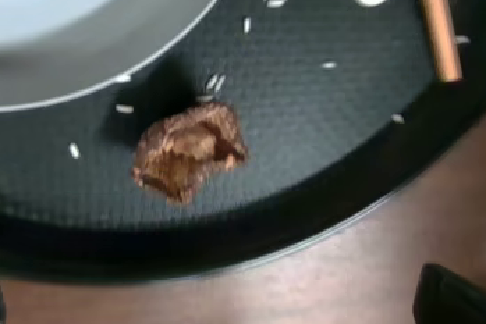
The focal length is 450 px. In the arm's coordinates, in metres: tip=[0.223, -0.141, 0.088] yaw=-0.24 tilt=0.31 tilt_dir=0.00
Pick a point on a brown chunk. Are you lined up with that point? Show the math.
Brown chunk: pixel (191, 148)
Going straight down, the gripper lands at: (143, 138)
Error right in the picture ~ 0.017 m
Error up in the picture ~ -0.003 m
Picture right, in the arm's axes = (cos(yaw), sin(yaw)) = (cos(-0.24), sin(-0.24)) = (0.971, -0.238)
Picture up, in the arm's axes = (-sin(yaw), cos(yaw)) = (0.238, 0.971)
Move = error right * picture right + error up * picture up = 0.017 * (0.971, -0.238) + (-0.003) * (0.238, 0.971) = (0.016, -0.007) m
New position = tip + move = (0.223, -0.141) + (0.016, -0.007) = (0.239, -0.148) m
Distance to move = sqrt(0.016**2 + (-0.007)**2) = 0.017 m
Lined up (within 0.02 m)? 0.017 < 0.02, so yes
